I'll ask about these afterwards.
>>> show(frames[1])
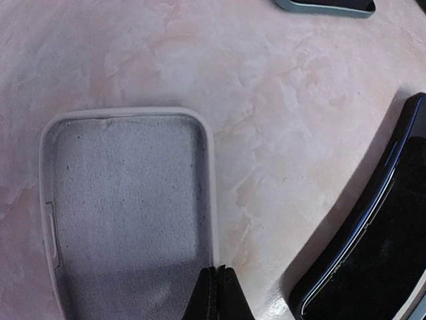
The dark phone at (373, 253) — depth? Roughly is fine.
Looks like 93mm.
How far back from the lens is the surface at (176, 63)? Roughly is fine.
Its depth is about 106mm.
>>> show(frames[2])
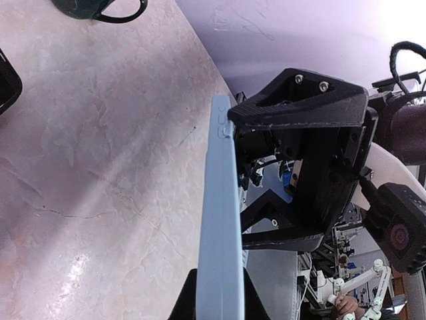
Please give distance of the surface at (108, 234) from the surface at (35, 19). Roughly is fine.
That's roughly 227mm.
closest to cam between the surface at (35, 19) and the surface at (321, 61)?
The surface at (35, 19), it seems.
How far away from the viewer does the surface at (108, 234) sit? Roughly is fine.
Close to 193mm.
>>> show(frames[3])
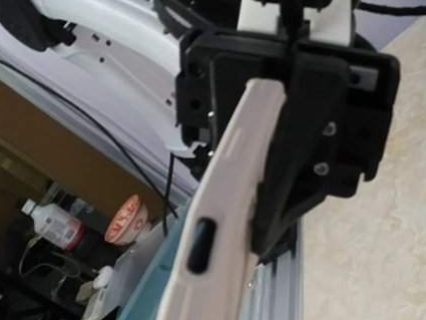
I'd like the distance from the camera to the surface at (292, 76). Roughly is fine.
202mm, roughly.
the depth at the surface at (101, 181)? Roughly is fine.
1826mm or so.
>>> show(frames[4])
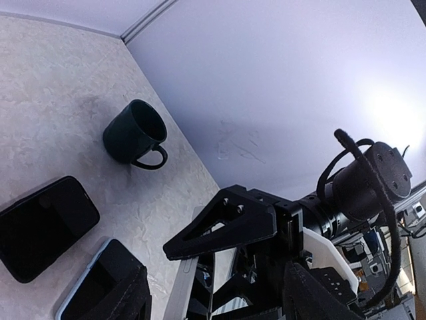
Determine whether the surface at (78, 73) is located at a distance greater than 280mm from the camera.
yes
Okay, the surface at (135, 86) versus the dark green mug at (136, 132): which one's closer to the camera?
The dark green mug at (136, 132) is closer to the camera.
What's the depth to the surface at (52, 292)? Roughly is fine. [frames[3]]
Close to 3481mm.
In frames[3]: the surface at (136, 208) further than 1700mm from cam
no
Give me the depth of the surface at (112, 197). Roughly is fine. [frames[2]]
Estimated at 208mm.
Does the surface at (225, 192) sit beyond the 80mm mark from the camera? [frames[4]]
yes
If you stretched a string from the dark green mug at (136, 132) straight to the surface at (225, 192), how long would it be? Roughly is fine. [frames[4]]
They're about 218mm apart.
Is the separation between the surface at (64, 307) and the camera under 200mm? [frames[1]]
yes
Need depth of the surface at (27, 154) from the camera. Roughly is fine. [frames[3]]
Depth: 1728mm.
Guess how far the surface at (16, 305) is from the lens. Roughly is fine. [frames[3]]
Roughly 3347mm.
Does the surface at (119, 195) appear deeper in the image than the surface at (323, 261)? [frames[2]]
no
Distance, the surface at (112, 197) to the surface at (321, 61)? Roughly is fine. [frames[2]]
Approximately 607mm.
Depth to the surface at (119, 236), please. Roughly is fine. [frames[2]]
Maybe 202mm.
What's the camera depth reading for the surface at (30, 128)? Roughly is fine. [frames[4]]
256mm.
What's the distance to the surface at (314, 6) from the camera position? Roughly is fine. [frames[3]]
Looks like 189mm.
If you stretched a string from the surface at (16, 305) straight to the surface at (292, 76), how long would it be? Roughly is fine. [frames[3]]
Just about 3597mm.
